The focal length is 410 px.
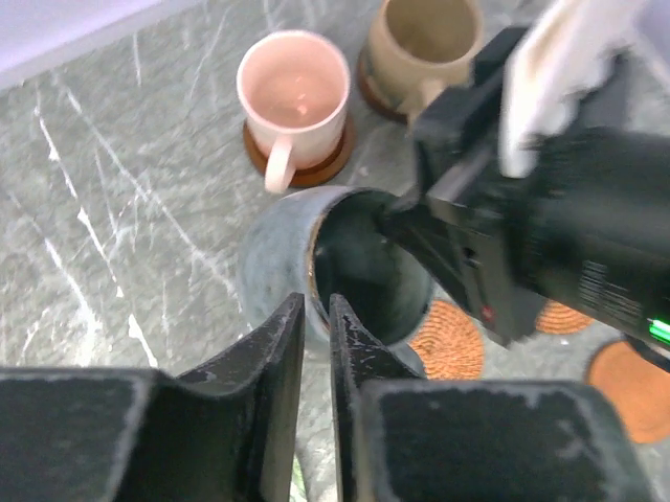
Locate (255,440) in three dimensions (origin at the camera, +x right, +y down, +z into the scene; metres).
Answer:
(-0.012, 0.030, 0.065)

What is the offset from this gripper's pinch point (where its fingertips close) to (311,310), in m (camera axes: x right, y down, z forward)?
(-0.011, 0.005, 0.024)

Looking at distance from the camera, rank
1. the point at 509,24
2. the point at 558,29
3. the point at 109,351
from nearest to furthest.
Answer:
the point at 558,29
the point at 109,351
the point at 509,24

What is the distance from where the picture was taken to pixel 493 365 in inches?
14.82

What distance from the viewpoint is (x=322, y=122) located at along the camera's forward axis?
312 mm

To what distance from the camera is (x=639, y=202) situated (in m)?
0.10

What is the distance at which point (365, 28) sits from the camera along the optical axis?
44.1 centimetres

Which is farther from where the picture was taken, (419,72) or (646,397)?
(646,397)

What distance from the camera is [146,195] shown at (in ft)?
1.30

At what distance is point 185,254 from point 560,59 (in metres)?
0.35

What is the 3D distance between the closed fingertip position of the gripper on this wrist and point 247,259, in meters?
0.07

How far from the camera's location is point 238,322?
1.236ft

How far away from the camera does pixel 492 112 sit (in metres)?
0.11

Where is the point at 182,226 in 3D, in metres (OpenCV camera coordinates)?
(-0.145, -0.026, 0.392)

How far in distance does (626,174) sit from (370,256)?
0.15 metres

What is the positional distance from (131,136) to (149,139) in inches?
0.72

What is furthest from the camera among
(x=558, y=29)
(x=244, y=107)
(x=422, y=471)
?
(x=244, y=107)

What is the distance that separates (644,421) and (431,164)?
0.40 m

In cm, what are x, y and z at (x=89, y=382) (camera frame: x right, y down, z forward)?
(-2.1, 1.1, 3.4)

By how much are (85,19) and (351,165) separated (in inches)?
12.53

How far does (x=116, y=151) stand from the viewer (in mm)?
404

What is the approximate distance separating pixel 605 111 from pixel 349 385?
11.0cm

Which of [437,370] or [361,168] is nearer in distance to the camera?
[437,370]

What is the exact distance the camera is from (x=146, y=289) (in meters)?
0.38

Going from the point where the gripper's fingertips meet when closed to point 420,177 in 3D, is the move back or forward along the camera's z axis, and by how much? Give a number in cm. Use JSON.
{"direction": "back", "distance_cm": 1.8}

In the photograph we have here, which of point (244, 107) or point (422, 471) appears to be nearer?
point (422, 471)

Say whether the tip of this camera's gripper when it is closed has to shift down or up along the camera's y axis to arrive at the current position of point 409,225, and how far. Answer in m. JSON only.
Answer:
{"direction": "up", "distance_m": 0.032}
